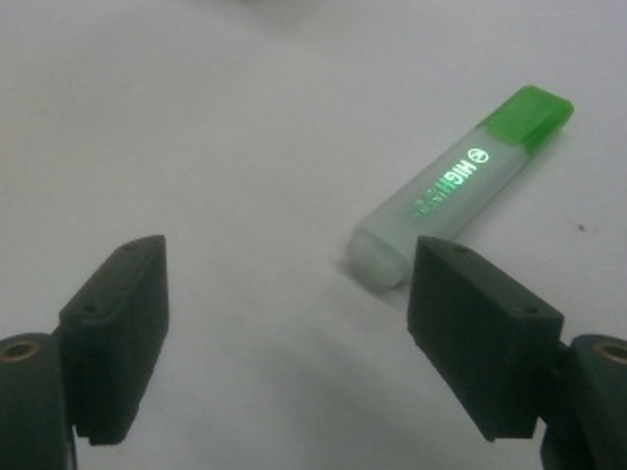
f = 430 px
estimated depth of the highlighter - 0.16 m
